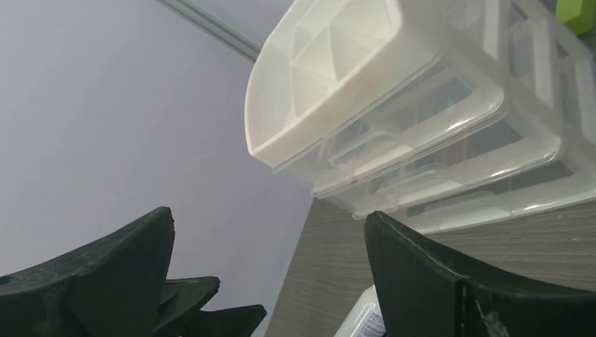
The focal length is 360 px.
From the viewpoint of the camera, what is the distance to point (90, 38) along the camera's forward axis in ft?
2.21

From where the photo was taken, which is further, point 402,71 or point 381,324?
point 381,324

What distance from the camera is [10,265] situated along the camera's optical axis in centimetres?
54.3

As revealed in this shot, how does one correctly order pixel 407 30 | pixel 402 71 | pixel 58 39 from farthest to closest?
pixel 58 39 > pixel 402 71 > pixel 407 30

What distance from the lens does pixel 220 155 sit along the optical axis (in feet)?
2.48

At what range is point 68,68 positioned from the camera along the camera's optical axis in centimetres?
64.3

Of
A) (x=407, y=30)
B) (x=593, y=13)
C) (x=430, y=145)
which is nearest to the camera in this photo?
(x=407, y=30)

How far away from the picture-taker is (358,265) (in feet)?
1.69

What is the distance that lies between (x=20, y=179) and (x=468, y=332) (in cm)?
71.3

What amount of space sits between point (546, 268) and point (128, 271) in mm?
333

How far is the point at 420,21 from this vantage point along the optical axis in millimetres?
222

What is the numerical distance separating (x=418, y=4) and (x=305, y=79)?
5.58 inches

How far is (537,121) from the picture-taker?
0.26 meters

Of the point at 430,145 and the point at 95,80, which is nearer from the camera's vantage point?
the point at 430,145

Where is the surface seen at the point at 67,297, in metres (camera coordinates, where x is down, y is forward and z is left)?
(0.027, 0.070, 0.048)

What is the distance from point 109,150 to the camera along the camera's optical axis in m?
0.65

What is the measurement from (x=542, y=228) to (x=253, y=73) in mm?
332

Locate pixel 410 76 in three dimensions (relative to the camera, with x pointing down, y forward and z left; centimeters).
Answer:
(-6.1, 24.1, -7.4)

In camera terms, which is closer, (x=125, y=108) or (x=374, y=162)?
(x=374, y=162)

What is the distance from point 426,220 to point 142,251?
1.159 feet

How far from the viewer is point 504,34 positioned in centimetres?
27.0

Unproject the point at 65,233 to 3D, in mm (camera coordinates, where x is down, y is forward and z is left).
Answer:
(113, 590, 407)

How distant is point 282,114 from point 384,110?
0.14 metres
